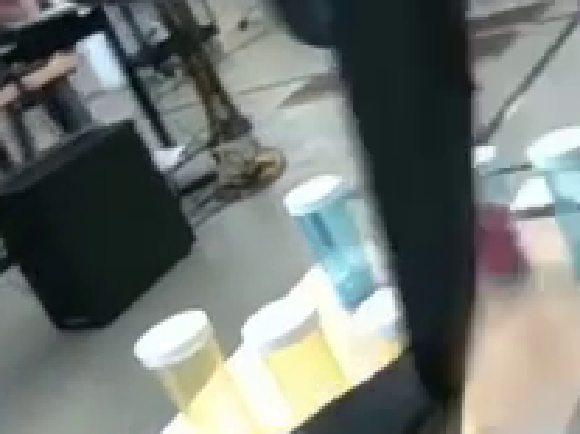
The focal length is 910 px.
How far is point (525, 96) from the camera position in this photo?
3681 millimetres

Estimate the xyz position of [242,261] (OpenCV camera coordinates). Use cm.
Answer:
(-15.3, 16.5, 350.3)

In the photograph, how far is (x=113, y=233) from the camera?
3527 millimetres

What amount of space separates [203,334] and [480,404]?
0.348ft

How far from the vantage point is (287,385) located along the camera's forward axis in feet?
1.09

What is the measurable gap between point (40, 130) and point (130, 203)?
93.7 cm

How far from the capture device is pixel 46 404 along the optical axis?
10.117 feet

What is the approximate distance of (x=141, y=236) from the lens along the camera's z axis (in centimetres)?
362.5

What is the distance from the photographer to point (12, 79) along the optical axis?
13.440 ft

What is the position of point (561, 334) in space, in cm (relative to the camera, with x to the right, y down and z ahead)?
(10.7, 4.7, 34.8)

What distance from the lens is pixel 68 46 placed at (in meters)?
4.49

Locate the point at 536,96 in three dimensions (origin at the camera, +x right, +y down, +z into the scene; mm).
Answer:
(1002, -498, 3622)

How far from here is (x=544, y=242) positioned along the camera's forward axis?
1.389 ft

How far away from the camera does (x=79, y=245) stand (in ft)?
11.21

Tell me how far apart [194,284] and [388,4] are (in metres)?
3.40

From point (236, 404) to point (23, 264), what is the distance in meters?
3.25
